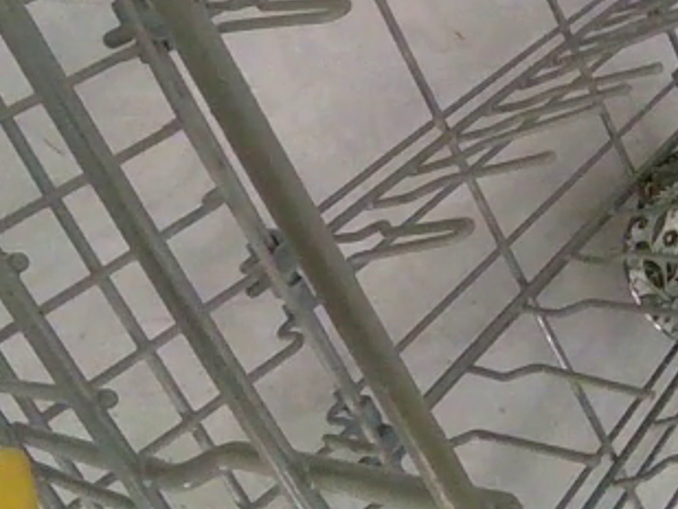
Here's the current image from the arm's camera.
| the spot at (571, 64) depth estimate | 46.7 cm. |
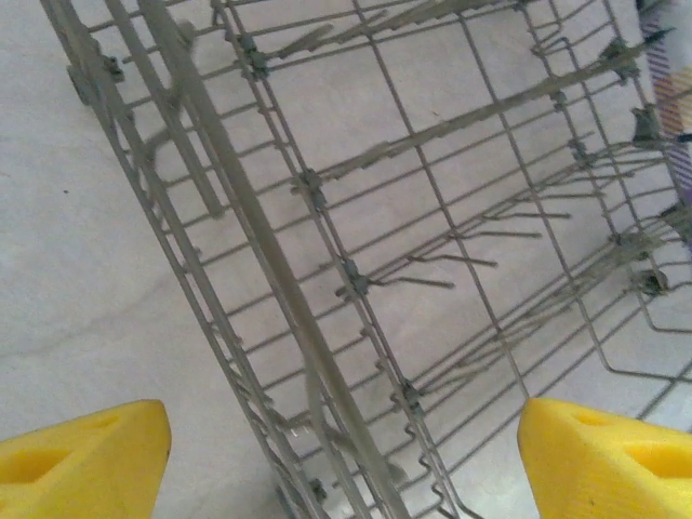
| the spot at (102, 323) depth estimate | 29.1 cm. |
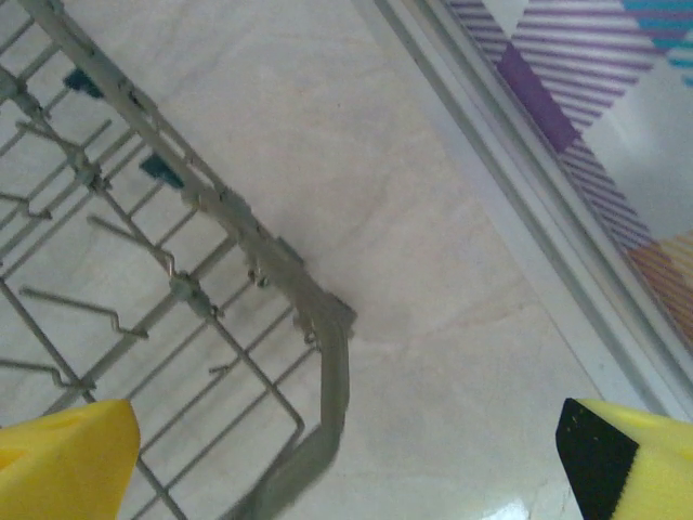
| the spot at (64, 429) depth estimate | 7.6 cm. |
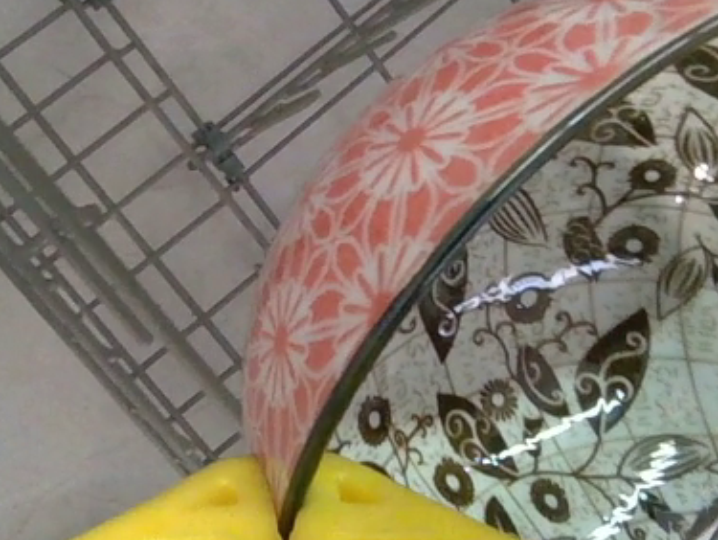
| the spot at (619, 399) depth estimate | 15.5 cm. |
